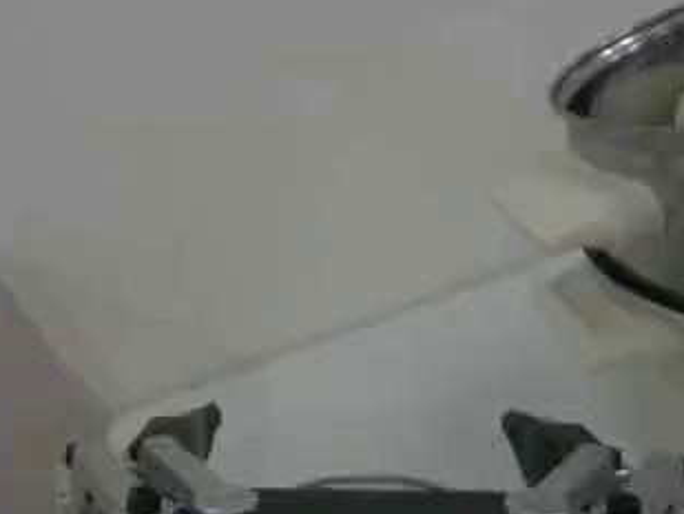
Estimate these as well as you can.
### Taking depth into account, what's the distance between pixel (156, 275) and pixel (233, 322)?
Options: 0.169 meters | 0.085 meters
0.085 meters

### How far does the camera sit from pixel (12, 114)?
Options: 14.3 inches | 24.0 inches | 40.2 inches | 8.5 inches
24.0 inches

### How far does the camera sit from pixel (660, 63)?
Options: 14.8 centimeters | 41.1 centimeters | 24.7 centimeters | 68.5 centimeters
41.1 centimeters

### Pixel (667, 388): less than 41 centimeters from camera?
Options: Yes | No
Yes

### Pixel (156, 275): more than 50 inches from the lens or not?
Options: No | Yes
No

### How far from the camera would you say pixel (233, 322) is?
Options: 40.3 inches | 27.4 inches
27.4 inches

